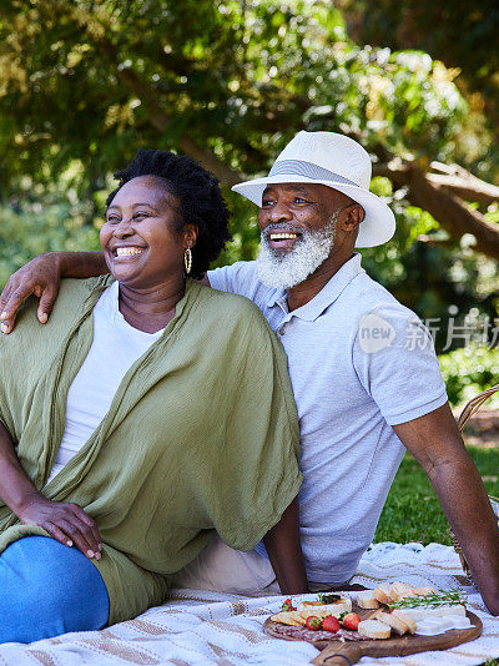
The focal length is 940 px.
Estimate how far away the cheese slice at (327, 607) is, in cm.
310.5
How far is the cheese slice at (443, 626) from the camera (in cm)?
300.4
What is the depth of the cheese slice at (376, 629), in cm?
292.0
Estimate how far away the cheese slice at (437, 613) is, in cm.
308.2
